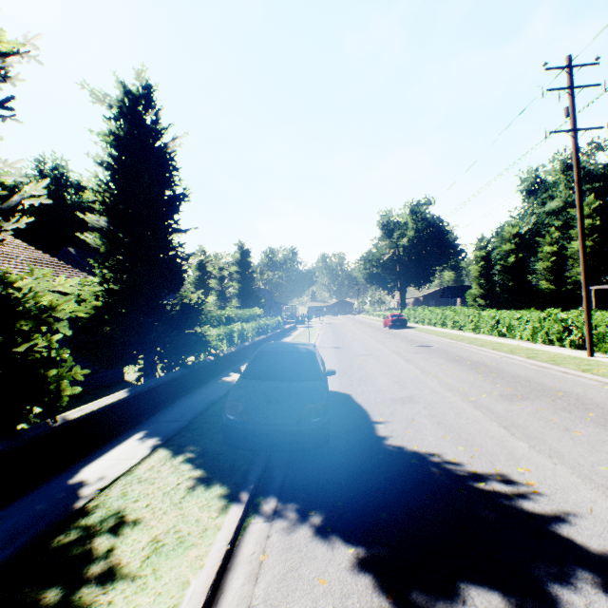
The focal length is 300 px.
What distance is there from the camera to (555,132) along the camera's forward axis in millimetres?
12016

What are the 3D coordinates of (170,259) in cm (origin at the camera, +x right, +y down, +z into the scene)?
(-408, -135, 928)

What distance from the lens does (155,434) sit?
20.3 ft

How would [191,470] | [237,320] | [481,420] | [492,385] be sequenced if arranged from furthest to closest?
[237,320] → [492,385] → [481,420] → [191,470]

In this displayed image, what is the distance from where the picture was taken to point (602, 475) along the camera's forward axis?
4.14 meters

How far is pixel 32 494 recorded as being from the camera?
4.24 meters

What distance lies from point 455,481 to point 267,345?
15.1ft

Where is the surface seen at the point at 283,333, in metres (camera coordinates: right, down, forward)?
(-2.03, 2.98, 30.27)

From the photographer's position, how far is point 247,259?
57.2 meters

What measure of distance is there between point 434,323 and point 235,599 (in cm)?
3292

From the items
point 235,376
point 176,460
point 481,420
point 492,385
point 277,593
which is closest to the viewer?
point 277,593

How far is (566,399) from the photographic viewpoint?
289 inches

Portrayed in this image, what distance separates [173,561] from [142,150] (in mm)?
10845

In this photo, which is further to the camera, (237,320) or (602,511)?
(237,320)

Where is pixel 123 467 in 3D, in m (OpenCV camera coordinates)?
(-2.90, 2.62, 4.87)

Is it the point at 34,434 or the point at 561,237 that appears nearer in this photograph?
the point at 34,434

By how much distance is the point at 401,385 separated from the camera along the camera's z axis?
9.42 meters

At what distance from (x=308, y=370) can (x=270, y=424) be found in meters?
1.64

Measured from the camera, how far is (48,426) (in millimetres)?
4953

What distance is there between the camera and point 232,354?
14242 mm

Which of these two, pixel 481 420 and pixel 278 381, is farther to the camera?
pixel 481 420

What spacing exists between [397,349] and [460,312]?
1089cm

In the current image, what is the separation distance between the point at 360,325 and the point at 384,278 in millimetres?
24564
